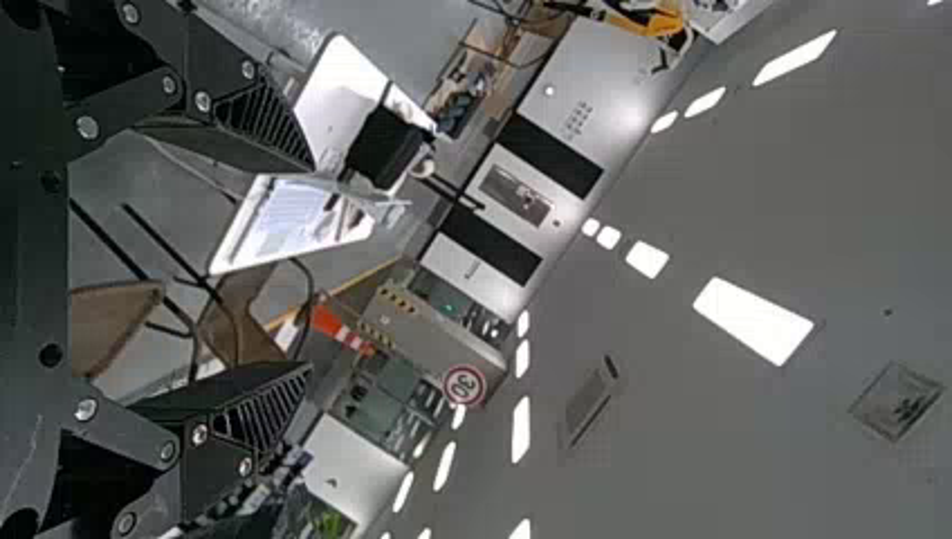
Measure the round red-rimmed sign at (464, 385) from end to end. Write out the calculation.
Actual size ≈ 44.3 cm
Endpoints: (443, 385), (486, 385)
Size in pixels = 486 - 443 = 43 px
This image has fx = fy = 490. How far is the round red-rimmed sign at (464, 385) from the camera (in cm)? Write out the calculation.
Distance from the camera = focal length · actual size / size in pixels = 490 · 44.3 / 43 = 504.8 cm
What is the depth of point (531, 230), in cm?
1048.8
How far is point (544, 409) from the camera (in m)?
5.32
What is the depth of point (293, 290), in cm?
452.7
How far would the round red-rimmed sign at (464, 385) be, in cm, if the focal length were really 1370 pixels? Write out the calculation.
Distance from the camera = focal length · actual size / size in pixels = 1370 · 44.3 / 43 = 1411.4 cm
